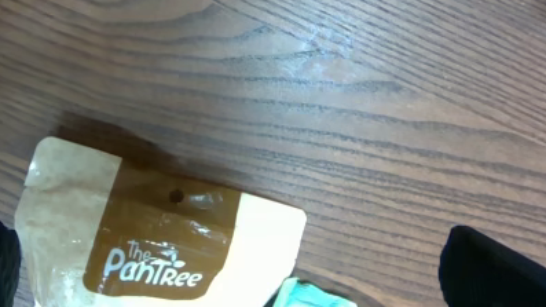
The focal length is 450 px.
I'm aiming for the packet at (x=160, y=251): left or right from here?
left

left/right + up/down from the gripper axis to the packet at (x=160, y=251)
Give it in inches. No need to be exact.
left 1 inch / down 4 inches

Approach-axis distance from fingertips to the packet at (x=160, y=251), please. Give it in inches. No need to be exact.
4 inches

